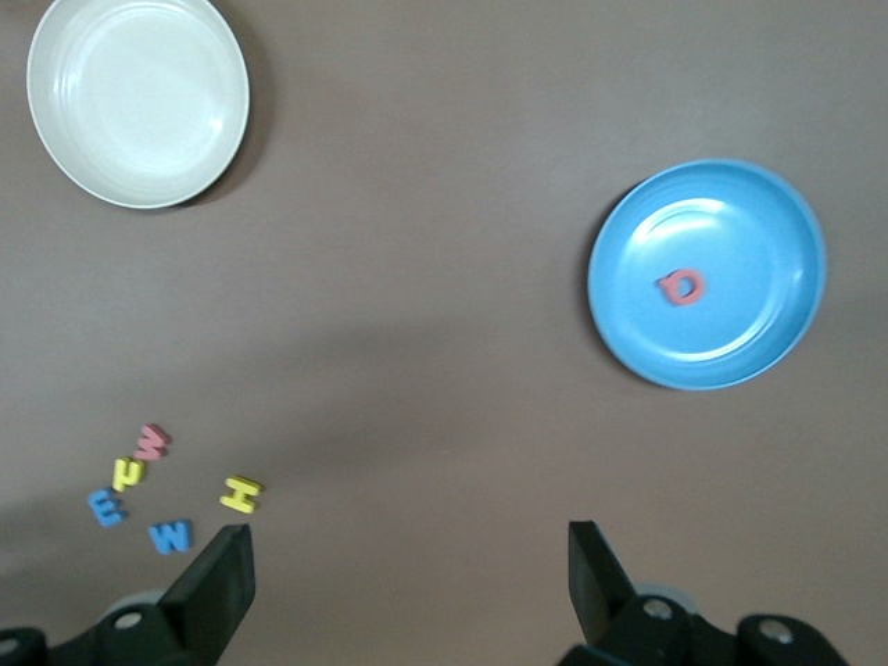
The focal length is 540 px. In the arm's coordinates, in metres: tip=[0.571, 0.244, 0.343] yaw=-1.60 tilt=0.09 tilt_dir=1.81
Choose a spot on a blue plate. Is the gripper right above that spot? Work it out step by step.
Blue plate: pixel (708, 269)
Spot straight below the gripper: (463, 347)
Gap right in the picture: about 0.219 m
Gap up in the picture: about 0.071 m
Picture right, in the arm's axes = (cos(yaw), sin(yaw)) = (cos(-1.60), sin(-1.60)) = (-0.029, -1.000)
Picture up, in the arm's axes = (-sin(yaw), cos(yaw)) = (1.000, -0.029)
Move = gap right * picture right + gap up * picture up = 0.219 * (-0.029, -1.000) + 0.071 * (1.000, -0.029) = (0.065, -0.221) m
Target = tip + move = (0.571, 0.244) + (0.065, -0.221) = (0.636, 0.023) m
Length of the move = sqrt(0.065^2 + (-0.221)^2) = 0.230 m
Lined up (within 0.02 m)? 0.230 >= 0.02, so no
